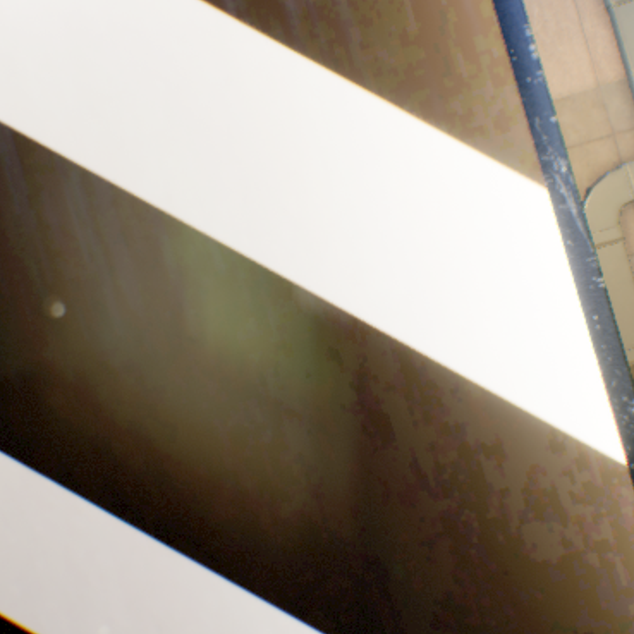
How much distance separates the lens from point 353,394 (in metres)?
0.94

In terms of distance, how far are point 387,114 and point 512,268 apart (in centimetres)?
33

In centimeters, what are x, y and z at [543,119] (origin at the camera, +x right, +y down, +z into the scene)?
(39, -34, 90)

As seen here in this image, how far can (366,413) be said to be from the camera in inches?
37.2

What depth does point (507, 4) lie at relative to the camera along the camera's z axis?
2.93 feet

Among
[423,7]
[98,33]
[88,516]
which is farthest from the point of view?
[88,516]

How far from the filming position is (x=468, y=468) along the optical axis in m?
0.93

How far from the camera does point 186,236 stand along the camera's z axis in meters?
0.95

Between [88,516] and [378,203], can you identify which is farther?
[88,516]

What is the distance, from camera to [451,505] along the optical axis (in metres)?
0.94

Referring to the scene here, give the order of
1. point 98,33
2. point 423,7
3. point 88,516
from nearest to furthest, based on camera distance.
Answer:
point 423,7 < point 98,33 < point 88,516

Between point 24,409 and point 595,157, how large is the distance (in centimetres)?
463

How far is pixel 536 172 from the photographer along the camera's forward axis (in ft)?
2.89

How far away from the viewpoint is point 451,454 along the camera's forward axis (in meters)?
0.94

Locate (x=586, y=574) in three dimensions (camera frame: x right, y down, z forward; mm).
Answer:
(457, 430, 929)

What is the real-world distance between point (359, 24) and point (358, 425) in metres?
0.68

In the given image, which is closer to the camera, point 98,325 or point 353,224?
point 353,224

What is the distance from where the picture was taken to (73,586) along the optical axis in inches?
40.4

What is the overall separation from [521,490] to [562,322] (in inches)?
11.5

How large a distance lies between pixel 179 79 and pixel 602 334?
848 millimetres

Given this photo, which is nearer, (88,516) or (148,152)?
(148,152)

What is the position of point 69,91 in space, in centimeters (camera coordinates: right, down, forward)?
(-42, -39, 95)

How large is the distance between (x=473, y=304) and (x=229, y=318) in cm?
42
